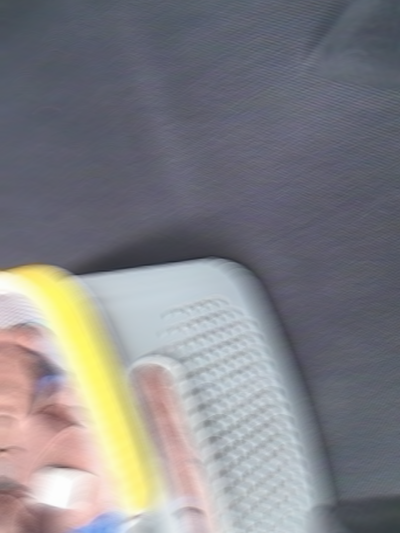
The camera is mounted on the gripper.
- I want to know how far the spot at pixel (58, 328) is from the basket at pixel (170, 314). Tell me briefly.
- My estimate is 8.9 cm.
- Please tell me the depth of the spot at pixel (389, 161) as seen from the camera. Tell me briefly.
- 36.5 cm, roughly.
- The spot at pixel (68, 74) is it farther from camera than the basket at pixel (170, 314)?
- yes
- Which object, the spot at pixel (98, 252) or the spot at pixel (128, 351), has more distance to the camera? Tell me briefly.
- The spot at pixel (98, 252) is the more distant one.
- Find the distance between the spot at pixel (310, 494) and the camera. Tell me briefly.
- Around 40.5 cm.
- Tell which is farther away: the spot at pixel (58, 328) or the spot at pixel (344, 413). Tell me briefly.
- The spot at pixel (344, 413) is further away.
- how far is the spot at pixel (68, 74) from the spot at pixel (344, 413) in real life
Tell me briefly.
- Around 38.3 cm.
